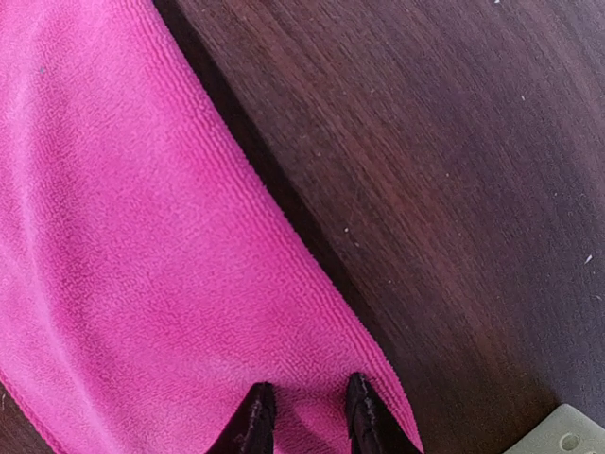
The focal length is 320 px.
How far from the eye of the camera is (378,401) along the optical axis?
0.250 ft

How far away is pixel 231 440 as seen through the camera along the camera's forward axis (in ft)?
0.199

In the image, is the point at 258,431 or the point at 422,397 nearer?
the point at 258,431

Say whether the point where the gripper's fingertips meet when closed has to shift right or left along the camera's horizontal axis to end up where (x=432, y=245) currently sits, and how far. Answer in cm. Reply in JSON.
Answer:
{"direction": "right", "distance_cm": 3.5}

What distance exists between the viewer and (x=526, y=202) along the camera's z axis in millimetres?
90

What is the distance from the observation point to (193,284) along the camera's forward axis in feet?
0.273

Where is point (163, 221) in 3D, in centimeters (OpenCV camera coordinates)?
(-3.9, -0.1, 8.1)

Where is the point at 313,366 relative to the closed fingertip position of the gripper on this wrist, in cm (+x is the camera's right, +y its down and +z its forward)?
(0.0, -1.4, -0.5)

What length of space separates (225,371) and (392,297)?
0.178 feet

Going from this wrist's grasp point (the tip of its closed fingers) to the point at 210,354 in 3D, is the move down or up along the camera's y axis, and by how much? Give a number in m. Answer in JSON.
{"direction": "up", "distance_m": 0.017}

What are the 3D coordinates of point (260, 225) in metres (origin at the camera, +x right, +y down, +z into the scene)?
(-0.012, 0.000, 0.082)

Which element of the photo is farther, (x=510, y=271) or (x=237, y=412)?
(x=510, y=271)

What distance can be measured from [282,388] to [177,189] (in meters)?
0.064

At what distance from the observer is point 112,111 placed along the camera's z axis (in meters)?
0.076

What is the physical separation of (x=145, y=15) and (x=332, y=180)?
75mm

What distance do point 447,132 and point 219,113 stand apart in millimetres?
66

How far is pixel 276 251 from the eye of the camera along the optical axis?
0.083m

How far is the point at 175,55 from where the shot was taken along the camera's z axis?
75 millimetres

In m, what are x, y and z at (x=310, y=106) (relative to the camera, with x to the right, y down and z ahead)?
(0.001, -0.032, 0.083)

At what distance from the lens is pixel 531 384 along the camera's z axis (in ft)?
0.332

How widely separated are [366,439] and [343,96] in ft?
0.301

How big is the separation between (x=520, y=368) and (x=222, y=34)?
157mm

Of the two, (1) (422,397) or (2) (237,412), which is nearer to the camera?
(2) (237,412)

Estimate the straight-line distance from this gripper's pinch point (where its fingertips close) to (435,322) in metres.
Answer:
0.046

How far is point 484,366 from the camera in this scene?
0.097 meters
